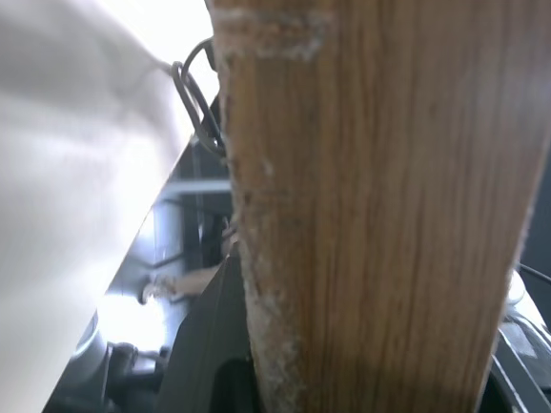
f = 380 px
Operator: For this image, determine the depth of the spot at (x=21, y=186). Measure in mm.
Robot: 137
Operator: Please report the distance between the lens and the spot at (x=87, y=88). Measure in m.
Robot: 0.178
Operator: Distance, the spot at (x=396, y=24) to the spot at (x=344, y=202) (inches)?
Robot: 0.8
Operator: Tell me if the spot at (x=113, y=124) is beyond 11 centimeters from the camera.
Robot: yes
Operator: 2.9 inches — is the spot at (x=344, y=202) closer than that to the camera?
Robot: yes
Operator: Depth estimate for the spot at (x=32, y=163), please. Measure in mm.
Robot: 143
